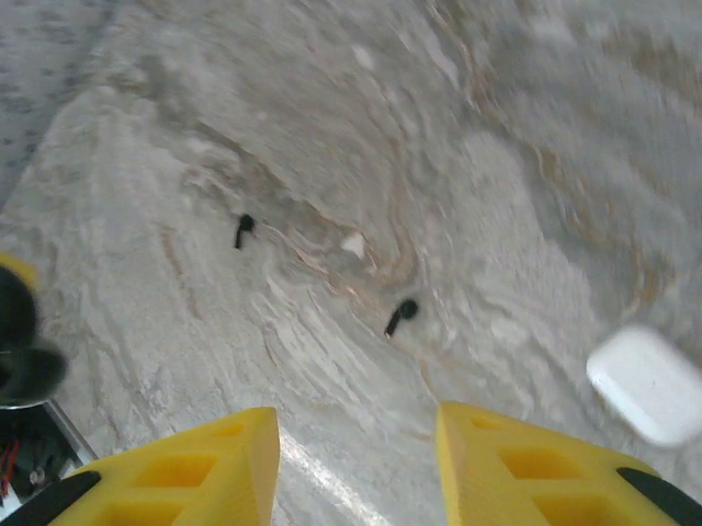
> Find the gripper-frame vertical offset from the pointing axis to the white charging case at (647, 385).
down by 8.5 centimeters
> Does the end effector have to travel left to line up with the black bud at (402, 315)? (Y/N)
N
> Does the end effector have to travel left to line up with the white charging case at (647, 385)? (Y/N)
N
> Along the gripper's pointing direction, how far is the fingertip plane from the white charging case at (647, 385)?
10.6 centimeters
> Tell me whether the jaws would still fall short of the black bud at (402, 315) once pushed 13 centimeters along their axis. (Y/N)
Y
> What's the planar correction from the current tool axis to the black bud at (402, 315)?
right by 3.4 centimeters; down by 9.7 centimeters
